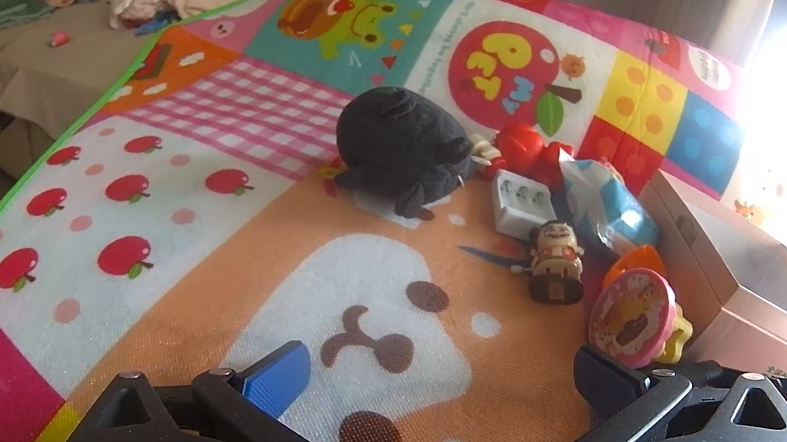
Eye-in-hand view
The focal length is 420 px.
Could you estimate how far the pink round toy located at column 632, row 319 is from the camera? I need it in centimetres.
19.6 cm.
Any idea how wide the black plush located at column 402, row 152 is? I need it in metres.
0.090 m.
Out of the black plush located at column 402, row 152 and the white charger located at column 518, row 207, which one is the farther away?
The white charger.
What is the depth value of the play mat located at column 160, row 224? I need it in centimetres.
18.2 cm.
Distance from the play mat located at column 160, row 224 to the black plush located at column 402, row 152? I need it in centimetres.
14.4 cm.
